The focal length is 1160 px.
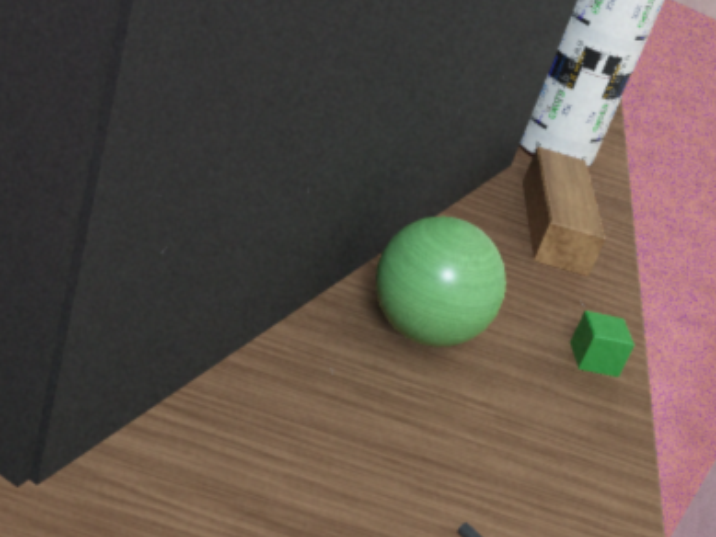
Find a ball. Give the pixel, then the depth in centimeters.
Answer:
(440, 282), 47.6 centimeters

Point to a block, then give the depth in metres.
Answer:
[562, 212], 0.602 metres

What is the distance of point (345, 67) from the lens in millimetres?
423

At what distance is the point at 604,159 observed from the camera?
29.40 inches

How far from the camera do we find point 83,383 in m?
0.375

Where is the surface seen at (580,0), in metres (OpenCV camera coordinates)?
(0.129, -0.155, 0.664)

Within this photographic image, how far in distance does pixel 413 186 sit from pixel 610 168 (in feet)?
0.741

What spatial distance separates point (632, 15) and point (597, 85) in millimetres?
46

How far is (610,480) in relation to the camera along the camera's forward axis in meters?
0.468

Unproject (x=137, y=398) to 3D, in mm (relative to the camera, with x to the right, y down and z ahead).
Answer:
(-77, 46, 414)

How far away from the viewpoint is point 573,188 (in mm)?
631

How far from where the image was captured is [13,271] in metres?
0.346

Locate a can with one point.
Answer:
[599, 50]

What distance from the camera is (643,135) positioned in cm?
277.5

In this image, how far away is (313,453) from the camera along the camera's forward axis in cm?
43.3
